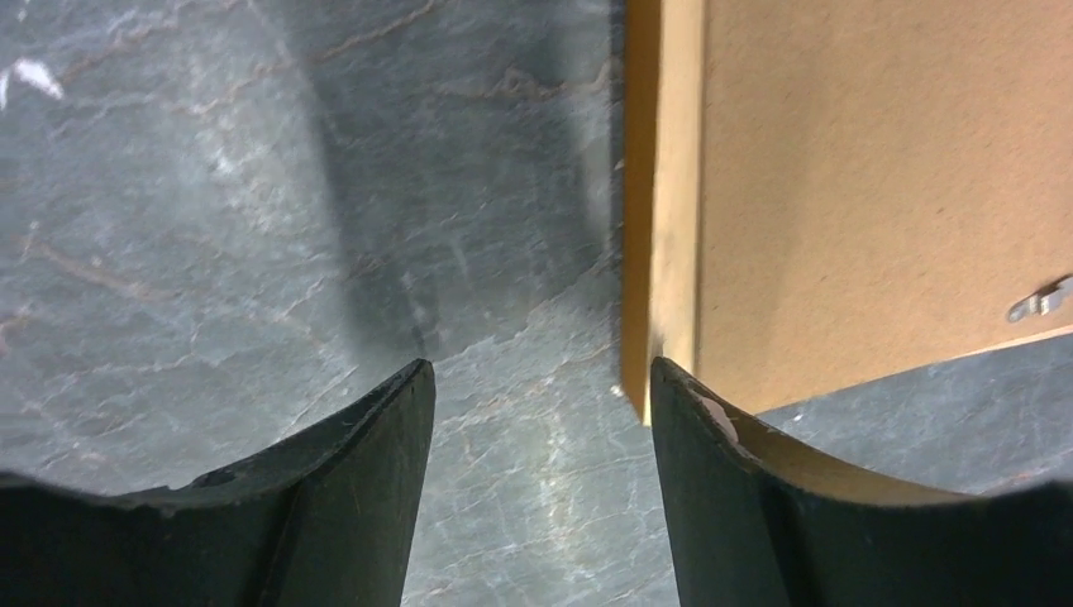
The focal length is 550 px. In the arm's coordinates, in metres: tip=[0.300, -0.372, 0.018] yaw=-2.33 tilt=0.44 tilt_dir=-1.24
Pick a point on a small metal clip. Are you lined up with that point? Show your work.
Small metal clip: pixel (1041, 302)
Going straight down, the gripper lands at: (528, 346)
Error right in the image ~ 0.161 m
Error up in the image ~ 0.006 m
Image right, in the arm's axes = (cos(yaw), sin(yaw)) = (cos(-2.33), sin(-2.33)) = (-0.688, -0.725)
Image up, in the arm's axes = (-sin(yaw), cos(yaw)) = (0.725, -0.688)
Move = error right * image right + error up * image up = 0.161 * (-0.688, -0.725) + 0.006 * (0.725, -0.688) = (-0.106, -0.121) m
New position = tip + move = (0.300, -0.372) + (-0.106, -0.121) = (0.194, -0.493) m
Length of the move = sqrt((-0.106)**2 + (-0.121)**2) = 0.161 m
Lined up (within 0.02 m)? 0.161 >= 0.02, so no
